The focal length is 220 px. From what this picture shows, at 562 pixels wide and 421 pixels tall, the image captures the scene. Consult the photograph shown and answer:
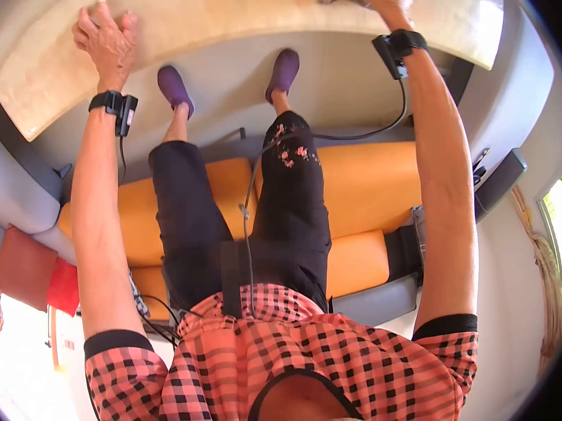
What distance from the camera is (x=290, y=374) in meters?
0.142

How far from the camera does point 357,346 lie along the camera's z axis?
6.62 inches

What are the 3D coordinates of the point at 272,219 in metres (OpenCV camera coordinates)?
(-0.018, 0.020, 0.474)

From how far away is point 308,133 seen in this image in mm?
610

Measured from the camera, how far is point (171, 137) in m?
0.576

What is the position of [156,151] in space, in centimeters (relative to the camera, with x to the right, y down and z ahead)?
(-34.2, -16.3, 50.7)

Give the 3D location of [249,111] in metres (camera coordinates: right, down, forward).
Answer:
(-0.142, -0.472, 0.943)

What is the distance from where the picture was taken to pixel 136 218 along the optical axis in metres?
0.980

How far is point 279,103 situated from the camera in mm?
714

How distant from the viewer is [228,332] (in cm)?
19.4

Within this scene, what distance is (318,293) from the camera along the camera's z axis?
1.415 feet

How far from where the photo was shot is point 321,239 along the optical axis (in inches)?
19.18
